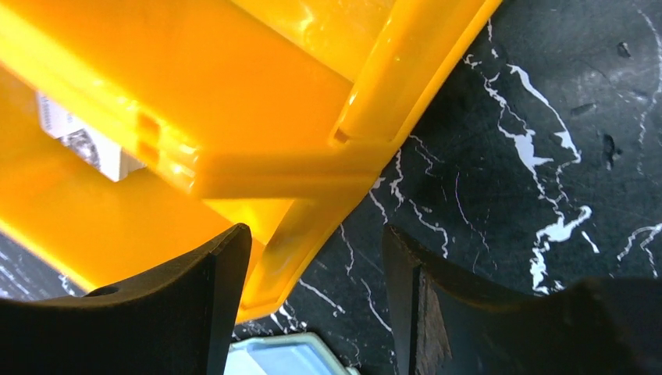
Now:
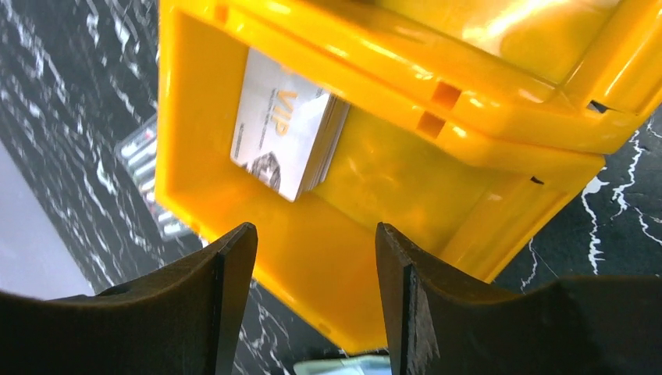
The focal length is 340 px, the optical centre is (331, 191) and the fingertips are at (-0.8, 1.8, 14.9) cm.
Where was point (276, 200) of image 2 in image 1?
[102, 178]
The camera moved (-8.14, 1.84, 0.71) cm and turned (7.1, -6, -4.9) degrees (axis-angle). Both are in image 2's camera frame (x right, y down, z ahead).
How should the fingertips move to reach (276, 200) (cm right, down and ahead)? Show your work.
In image 1: (102, 178)
Lens distortion: small
Without the rotation = (102, 178) rotated by (-7.1, 6, 4.9) degrees = (151, 203)
Disparity in x = 151 - 276 = -125 px
Pixels from centre = 151 - 331 = -180 px
Depth = (focal length * move right - pixels from centre * move ahead) / disparity = (340 * (-8.14) - (-180) * 0.71) / (-125) = (-2767.6 - (-127.8)) / (-125) = -2639.8 / (-125) = 21.1 cm
Right of the camera = (x - centre x) * depth / focal length = (276 - 331) * 21.1 / 340 = -3.4 cm
Down from the camera = (y - centre y) * depth / focal length = (200 - 191) * 21.1 / 340 = 0.6 cm
Offset = (right, down, depth) - fingertips = (-3.4, 0.6, 21.1) - (-0.8, 1.8, 14.9) = (-2.6, -1.2, 6.2) cm
Would closing now pinch that exact spot? no
